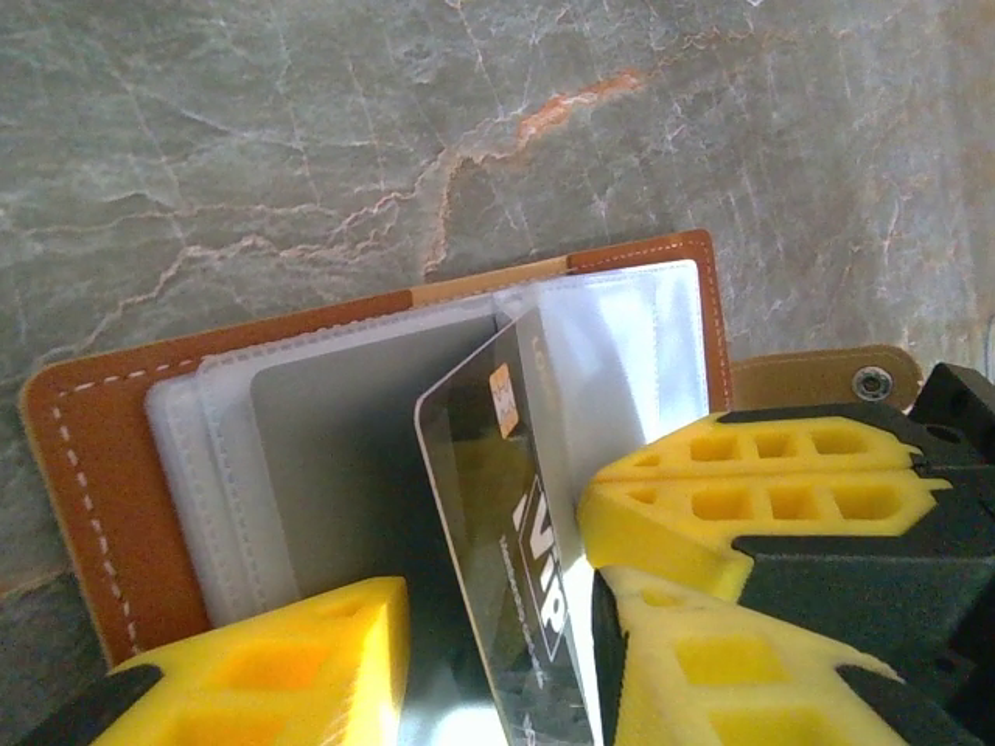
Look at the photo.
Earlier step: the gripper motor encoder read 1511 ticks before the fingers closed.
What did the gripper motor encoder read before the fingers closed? It read 1511 ticks.
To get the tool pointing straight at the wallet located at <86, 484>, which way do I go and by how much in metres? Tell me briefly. Jog 0.053 m to the left and 0.025 m up.
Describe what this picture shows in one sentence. Yellow and black gripper fingers are around a black VIP card at an open brown card holder with clear plastic sleeves, which lies on a grey-green stone surface.
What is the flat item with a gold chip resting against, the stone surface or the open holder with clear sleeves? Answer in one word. Holder
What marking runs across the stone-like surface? Pale and orange-brown veins
